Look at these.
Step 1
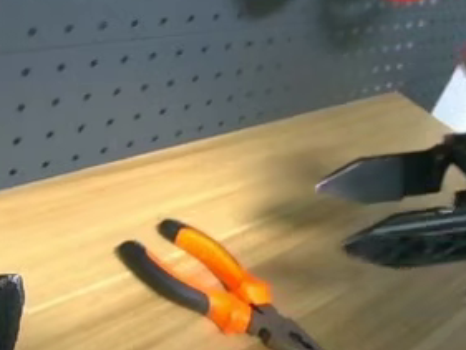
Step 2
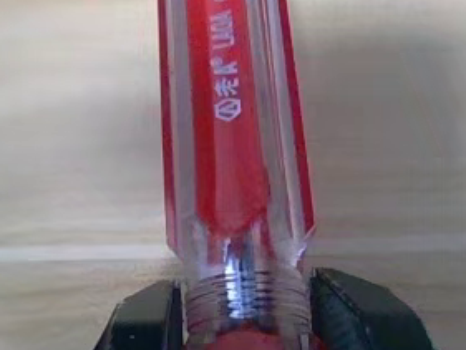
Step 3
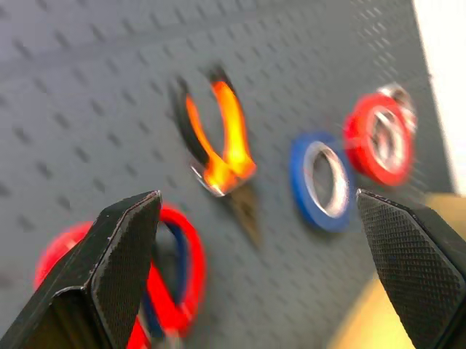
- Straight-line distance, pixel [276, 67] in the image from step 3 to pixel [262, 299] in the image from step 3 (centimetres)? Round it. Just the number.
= 25
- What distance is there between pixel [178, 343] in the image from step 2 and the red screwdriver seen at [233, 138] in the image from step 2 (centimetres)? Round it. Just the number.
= 3
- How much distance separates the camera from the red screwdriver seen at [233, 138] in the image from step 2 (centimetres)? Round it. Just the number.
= 10
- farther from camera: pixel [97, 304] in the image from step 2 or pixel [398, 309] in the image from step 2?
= pixel [97, 304] in the image from step 2
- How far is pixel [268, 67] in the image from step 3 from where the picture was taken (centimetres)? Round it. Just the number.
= 31
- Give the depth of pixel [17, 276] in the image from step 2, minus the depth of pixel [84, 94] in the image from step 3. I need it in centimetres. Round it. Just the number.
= -9
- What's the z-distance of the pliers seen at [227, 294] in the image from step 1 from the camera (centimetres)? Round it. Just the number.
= 40
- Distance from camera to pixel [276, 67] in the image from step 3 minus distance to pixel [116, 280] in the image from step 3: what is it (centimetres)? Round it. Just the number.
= 25
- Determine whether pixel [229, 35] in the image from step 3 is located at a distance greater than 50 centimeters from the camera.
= no
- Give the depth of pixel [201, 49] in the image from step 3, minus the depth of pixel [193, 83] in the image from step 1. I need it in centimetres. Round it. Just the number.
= -23
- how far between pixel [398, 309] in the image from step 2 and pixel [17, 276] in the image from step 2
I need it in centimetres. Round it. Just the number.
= 7
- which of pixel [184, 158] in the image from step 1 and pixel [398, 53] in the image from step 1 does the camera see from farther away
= pixel [398, 53] in the image from step 1
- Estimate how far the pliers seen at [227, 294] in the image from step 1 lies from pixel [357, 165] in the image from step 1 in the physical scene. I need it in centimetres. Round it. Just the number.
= 11
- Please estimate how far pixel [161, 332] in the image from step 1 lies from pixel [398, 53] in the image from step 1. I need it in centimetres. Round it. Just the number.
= 44
